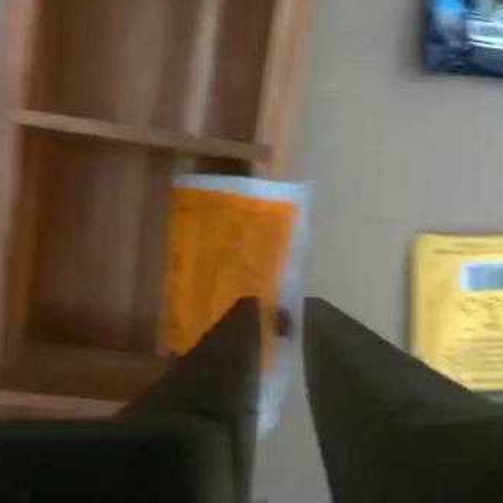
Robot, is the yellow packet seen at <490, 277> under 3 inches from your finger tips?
No.
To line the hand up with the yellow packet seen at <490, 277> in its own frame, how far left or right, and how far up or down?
Right by 3.5 inches / down by 1.1 inches.
